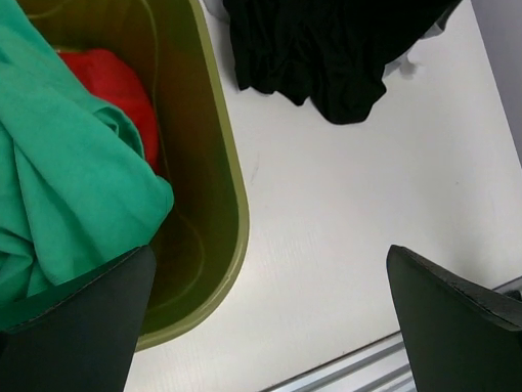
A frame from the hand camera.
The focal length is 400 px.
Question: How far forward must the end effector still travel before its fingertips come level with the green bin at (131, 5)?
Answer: 23.5 centimeters

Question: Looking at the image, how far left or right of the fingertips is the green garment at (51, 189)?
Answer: Left: 11.7 centimeters

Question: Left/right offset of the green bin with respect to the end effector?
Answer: Left: 10.9 centimeters

